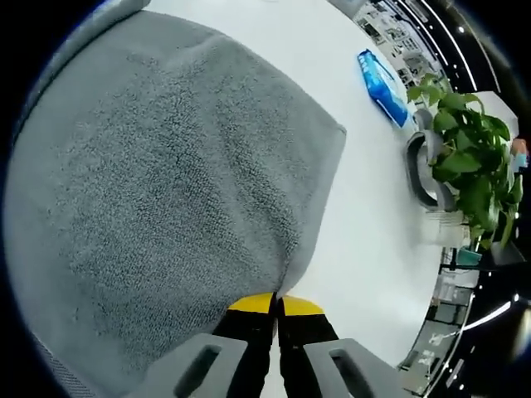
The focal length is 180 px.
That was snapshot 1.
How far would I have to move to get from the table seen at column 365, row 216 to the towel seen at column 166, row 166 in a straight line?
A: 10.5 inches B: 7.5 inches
B
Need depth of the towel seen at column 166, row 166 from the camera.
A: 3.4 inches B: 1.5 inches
A
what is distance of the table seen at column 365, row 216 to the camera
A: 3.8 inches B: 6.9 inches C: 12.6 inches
B
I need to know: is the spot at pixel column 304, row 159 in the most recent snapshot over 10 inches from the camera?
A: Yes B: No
B
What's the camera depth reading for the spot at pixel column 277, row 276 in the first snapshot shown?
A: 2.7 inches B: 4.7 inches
B
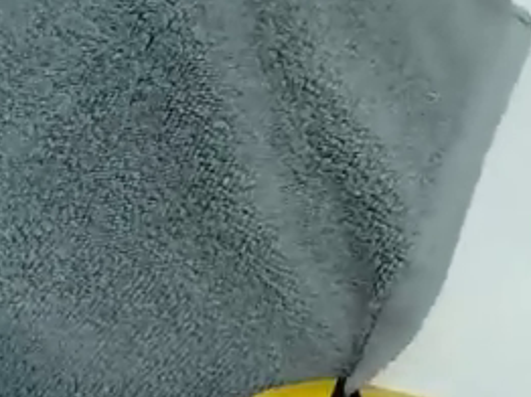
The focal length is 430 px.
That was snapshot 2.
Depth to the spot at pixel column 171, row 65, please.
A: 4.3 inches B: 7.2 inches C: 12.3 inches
A
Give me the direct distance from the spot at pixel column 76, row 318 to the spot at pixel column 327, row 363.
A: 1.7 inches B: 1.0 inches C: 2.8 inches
C
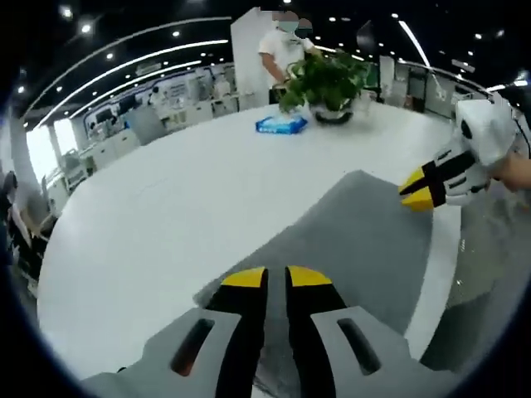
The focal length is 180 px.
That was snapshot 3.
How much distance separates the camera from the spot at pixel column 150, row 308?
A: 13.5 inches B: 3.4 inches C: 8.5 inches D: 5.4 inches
D
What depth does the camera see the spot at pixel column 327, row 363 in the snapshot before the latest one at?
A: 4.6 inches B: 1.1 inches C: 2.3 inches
A
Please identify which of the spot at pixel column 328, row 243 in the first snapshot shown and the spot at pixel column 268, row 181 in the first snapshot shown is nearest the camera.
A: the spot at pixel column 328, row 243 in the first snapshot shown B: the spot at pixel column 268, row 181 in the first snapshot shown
B
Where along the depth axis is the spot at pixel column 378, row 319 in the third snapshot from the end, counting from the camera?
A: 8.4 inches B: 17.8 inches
A
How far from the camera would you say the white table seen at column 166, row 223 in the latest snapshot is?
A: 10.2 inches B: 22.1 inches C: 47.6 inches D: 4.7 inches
A
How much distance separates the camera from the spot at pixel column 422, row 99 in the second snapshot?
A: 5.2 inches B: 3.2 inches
A
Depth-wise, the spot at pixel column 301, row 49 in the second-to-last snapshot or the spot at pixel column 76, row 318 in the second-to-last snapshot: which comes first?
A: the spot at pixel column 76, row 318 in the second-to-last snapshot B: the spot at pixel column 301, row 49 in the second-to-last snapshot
A
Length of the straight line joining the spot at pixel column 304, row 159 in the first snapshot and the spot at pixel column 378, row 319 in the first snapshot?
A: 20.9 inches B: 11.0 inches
B
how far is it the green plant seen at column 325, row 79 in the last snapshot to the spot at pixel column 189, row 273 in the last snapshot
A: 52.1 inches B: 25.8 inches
B
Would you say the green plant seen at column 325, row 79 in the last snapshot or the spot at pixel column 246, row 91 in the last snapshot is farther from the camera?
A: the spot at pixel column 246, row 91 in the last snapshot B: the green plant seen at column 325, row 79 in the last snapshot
A
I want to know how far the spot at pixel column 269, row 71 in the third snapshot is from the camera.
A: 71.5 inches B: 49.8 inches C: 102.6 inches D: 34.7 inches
B
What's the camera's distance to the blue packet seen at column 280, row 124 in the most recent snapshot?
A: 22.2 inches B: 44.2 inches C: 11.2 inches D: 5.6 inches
A
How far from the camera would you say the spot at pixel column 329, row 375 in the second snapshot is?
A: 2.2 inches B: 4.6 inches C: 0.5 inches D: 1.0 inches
B
